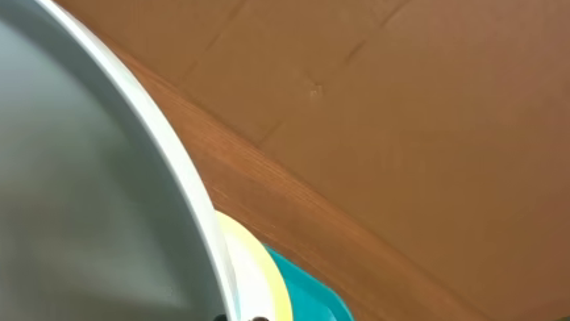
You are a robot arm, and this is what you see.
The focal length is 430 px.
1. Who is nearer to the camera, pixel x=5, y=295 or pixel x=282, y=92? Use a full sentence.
Depth-wise, of pixel x=5, y=295 and pixel x=282, y=92, the nearer is pixel x=5, y=295.
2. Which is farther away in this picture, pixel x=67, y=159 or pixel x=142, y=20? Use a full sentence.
Of the two, pixel x=67, y=159 and pixel x=142, y=20, the farther is pixel x=142, y=20.
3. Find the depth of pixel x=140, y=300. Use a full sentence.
The estimated depth of pixel x=140, y=300 from the camera is 102 mm.
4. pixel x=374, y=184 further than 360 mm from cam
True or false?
true
